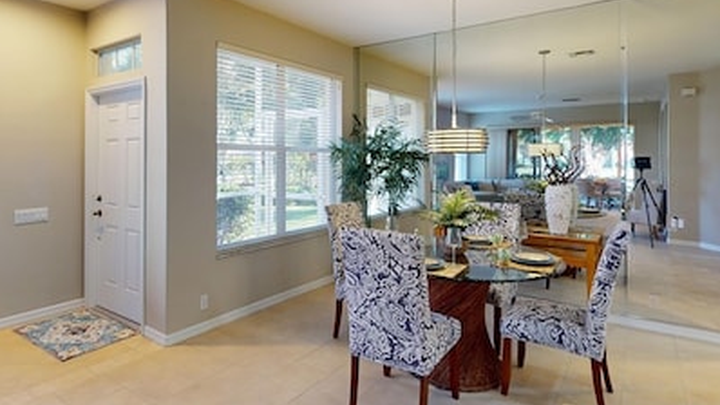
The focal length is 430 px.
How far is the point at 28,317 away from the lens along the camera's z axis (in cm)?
361

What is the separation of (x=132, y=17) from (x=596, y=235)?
15.0 ft

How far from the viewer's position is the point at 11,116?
11.0 ft

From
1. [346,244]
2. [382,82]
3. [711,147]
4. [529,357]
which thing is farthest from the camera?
[382,82]

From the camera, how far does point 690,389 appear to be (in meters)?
3.07

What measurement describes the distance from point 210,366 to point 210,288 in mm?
771

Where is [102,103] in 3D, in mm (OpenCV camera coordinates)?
(-2435, -930, 3752)

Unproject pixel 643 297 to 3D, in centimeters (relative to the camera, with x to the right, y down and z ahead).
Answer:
(257, 83, 441)

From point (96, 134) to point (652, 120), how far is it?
18.1ft

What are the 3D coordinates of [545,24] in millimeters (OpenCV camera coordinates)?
(1810, -1792, 4335)

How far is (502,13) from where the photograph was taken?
4.18 metres

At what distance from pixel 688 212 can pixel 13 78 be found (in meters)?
6.44

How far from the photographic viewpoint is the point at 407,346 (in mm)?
2356

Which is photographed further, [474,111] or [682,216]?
[474,111]

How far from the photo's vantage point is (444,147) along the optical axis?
3.22m

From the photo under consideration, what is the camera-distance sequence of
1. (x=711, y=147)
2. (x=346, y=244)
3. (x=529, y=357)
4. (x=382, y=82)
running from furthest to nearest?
(x=382, y=82)
(x=711, y=147)
(x=529, y=357)
(x=346, y=244)

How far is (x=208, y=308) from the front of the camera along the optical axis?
12.1 ft

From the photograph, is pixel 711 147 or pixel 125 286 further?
pixel 711 147

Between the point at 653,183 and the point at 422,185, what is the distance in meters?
2.30

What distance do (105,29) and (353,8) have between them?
2.30m

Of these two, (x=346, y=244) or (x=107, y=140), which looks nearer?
(x=346, y=244)

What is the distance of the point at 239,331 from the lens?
3.67m

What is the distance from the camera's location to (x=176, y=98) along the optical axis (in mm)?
3252
